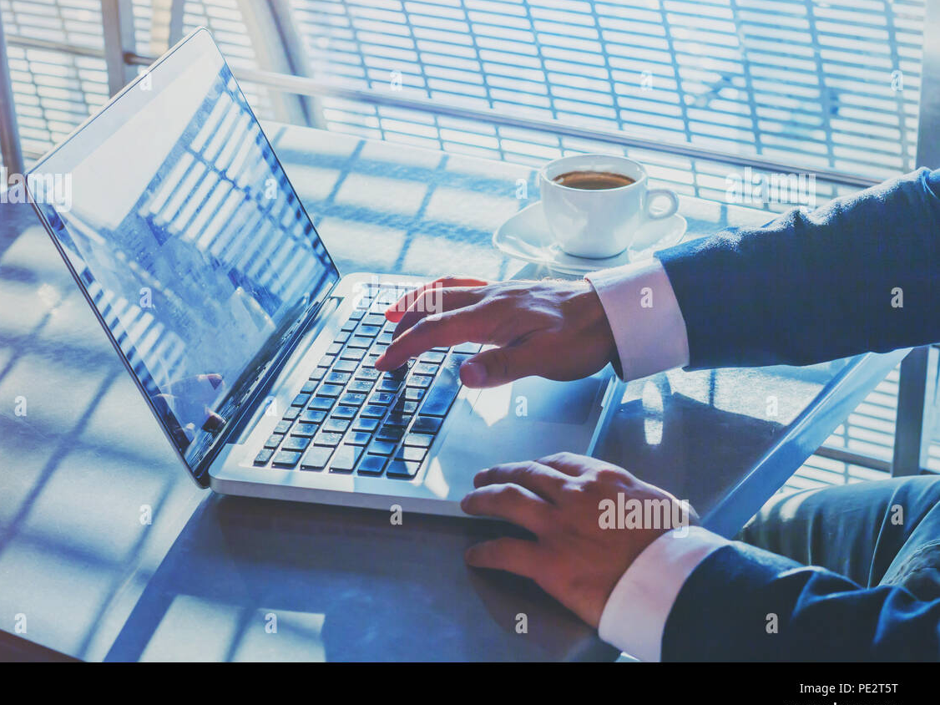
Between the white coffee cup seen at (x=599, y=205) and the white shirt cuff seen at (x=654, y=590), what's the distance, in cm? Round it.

38cm

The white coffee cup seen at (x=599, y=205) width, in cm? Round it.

8cm

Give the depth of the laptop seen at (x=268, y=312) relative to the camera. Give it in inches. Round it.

44in

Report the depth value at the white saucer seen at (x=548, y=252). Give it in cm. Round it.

125cm

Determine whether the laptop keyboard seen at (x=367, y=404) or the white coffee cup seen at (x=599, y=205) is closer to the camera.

The laptop keyboard

